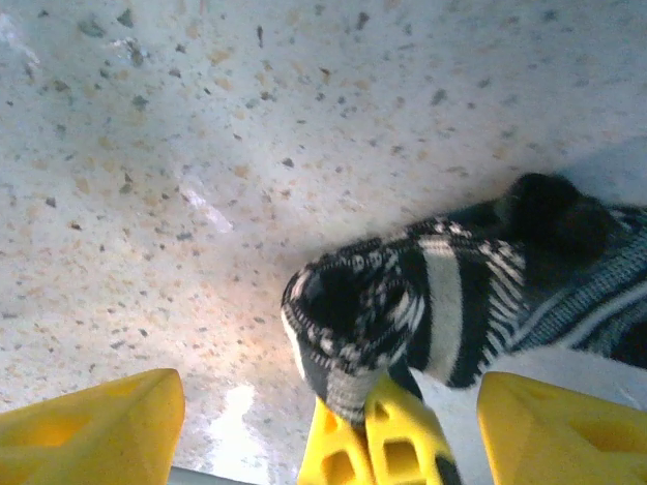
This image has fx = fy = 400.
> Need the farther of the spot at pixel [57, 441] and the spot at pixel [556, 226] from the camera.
The spot at pixel [556, 226]
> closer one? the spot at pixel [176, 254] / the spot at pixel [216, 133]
The spot at pixel [216, 133]
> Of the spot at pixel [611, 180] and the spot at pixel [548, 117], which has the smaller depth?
The spot at pixel [548, 117]
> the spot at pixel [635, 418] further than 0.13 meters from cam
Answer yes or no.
No
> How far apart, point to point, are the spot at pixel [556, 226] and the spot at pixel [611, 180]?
~0.039 meters
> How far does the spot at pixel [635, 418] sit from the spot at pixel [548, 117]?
~0.078 meters
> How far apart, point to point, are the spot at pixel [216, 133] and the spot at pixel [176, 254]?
~0.039 meters
